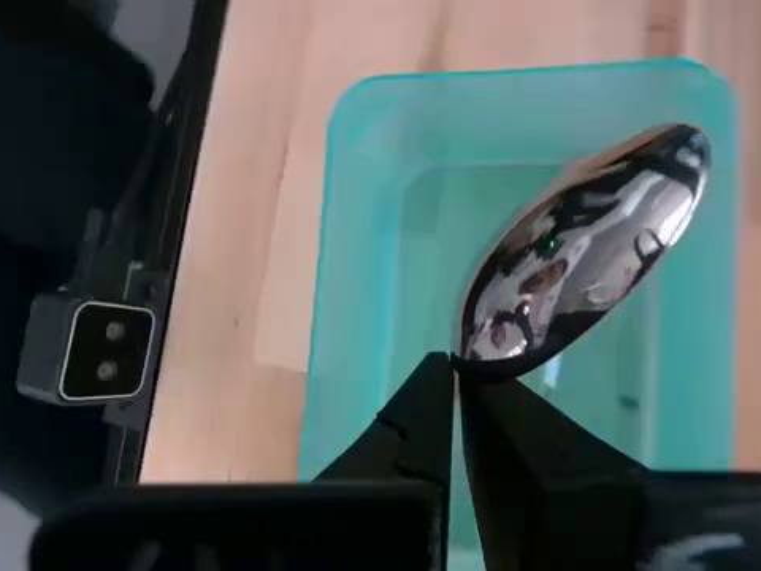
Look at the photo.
camera depth of the silver bowl: 9 cm
the silver bowl long side: 6 cm
width of the silver bowl: 2 cm
